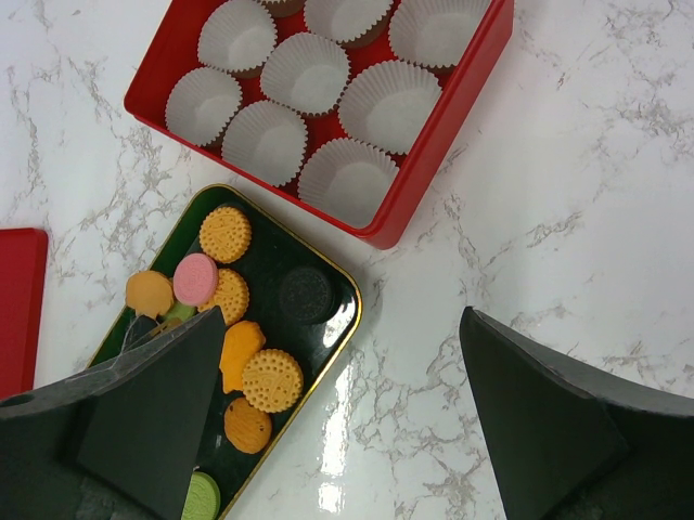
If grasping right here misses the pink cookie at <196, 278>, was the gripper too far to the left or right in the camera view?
Right.

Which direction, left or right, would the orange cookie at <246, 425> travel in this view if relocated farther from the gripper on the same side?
Left.

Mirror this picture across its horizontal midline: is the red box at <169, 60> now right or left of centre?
Left.

